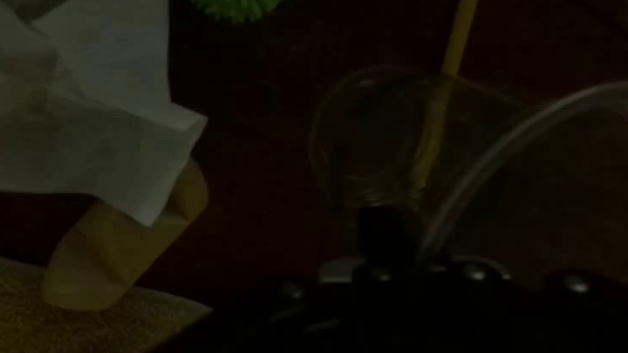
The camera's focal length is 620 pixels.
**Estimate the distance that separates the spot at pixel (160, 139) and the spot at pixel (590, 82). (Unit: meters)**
0.200 meters

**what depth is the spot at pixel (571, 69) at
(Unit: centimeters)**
28.2 centimeters

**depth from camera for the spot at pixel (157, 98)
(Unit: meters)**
0.182 meters

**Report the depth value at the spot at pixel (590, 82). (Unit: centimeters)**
29.1 centimeters

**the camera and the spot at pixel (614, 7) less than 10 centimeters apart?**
no

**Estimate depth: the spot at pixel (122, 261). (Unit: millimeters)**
220 millimeters

